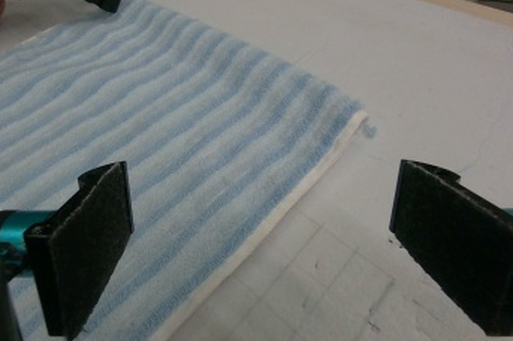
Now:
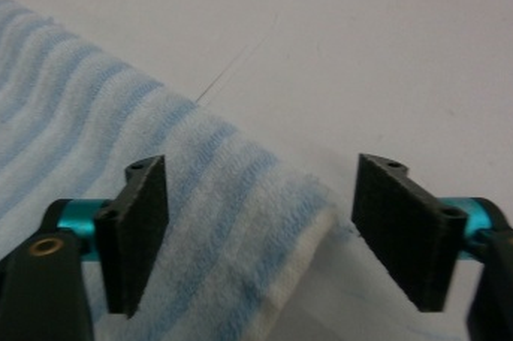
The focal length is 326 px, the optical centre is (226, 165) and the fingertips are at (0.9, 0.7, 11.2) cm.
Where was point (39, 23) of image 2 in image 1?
[192, 19]
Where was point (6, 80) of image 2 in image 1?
[170, 46]
